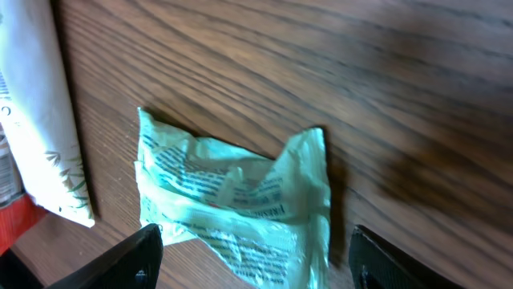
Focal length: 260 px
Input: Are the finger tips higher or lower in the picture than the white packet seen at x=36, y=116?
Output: lower
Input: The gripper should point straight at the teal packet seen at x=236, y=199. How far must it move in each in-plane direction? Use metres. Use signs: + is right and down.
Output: (-0.007, -0.009)
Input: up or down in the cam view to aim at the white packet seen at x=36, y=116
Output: up
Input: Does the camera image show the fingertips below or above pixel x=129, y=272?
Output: above
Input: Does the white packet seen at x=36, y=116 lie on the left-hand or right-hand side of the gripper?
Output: left
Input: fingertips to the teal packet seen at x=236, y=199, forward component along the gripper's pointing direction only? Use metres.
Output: 0.012
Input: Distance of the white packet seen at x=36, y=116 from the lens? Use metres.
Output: 0.170
